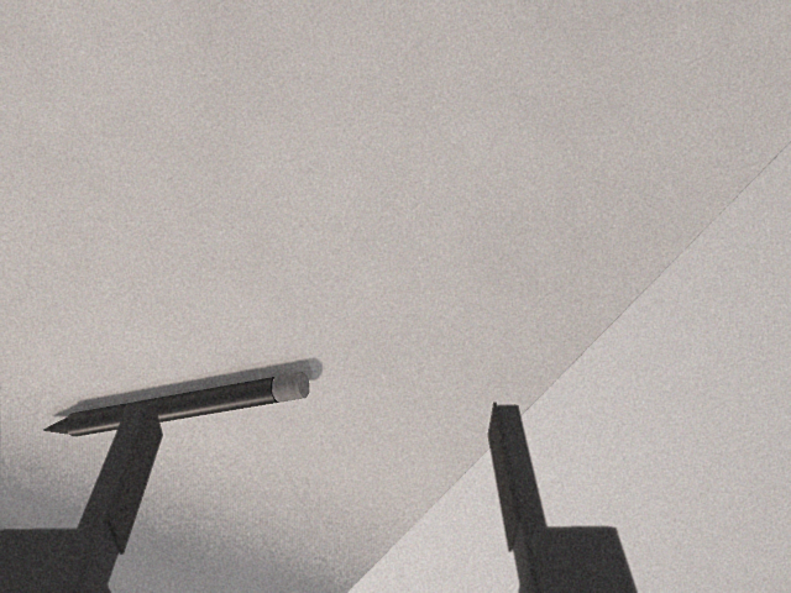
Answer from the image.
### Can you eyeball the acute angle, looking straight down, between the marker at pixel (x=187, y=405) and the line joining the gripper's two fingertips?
Approximately 19 deg

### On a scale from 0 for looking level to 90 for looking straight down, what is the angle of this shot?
Approximately 52 deg

